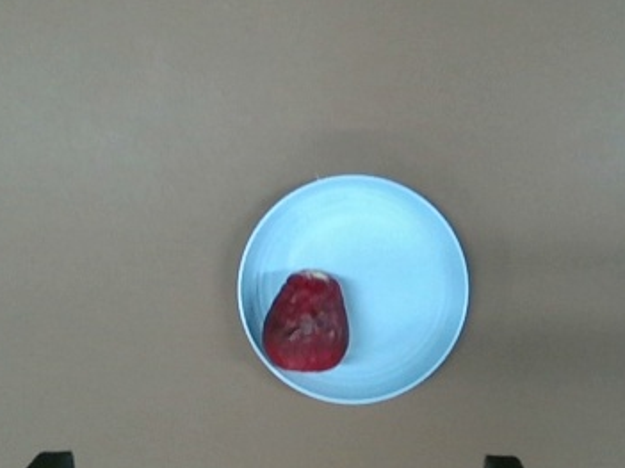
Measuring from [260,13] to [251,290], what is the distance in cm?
24.2

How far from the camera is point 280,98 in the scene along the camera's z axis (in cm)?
60.8

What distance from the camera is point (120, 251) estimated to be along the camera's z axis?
62.0 centimetres

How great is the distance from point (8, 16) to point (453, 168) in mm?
412

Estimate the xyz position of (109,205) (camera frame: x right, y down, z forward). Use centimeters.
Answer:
(-18.1, -2.5, 61.7)

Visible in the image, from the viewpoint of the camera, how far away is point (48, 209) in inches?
24.31

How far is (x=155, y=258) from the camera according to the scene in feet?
2.036

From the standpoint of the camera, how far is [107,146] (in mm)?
613

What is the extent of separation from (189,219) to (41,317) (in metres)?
0.162

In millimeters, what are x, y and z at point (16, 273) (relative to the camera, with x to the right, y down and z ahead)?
(-266, 35, 623)

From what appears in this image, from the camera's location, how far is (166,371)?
24.76 inches

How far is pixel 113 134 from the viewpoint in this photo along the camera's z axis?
61.2 cm

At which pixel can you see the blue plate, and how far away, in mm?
(397, 264), 609 mm

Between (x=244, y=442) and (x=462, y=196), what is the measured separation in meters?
0.298

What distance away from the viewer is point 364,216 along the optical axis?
606 millimetres
